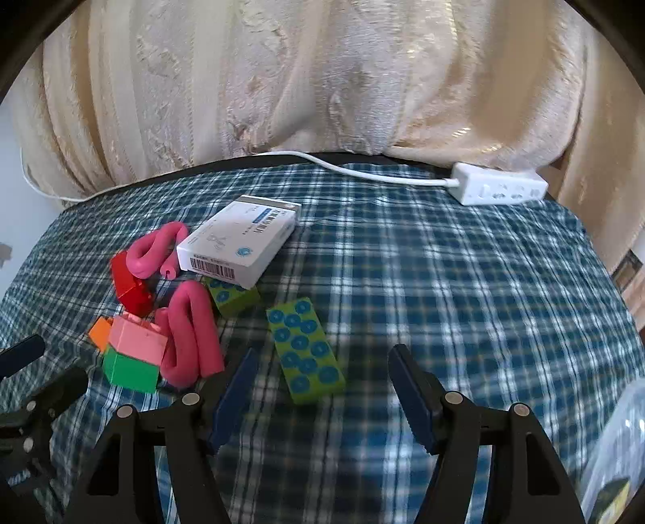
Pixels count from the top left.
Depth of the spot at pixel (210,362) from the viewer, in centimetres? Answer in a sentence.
That's 12.7 cm.
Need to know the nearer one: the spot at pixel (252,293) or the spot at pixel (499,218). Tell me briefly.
The spot at pixel (252,293), by the look of it.
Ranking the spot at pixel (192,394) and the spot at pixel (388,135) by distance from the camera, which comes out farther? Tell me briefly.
The spot at pixel (388,135), I'd say.
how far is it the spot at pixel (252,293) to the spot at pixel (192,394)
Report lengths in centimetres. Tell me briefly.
Around 9.7 cm.
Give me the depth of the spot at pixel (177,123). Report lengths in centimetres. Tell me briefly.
Somewhere near 29.1 cm.
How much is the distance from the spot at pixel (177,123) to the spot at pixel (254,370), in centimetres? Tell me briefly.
Just about 41.2 cm.
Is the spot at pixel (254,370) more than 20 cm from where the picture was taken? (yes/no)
No.
